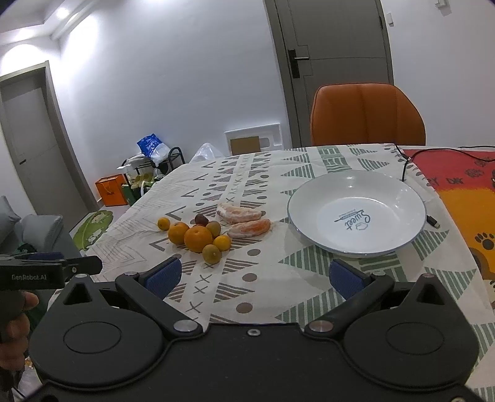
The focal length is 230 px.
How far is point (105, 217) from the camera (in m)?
2.202
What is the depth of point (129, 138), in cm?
204.6
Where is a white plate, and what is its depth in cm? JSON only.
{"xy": [358, 214], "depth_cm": 33.6}
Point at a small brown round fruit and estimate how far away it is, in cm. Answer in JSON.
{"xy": [203, 218], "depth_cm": 39.2}
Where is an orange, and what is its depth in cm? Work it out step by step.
Location: (198, 236)
Endpoints: (187, 247), (208, 229)
Apparent span = √((208 - 187)² + (247 - 229)²) = 28 px
Physical span ≈ 4.2 cm
Depth = focal length × physical span / apparent span = 230 × 4.2 / 28 = 34.5 cm
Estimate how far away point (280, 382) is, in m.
0.037
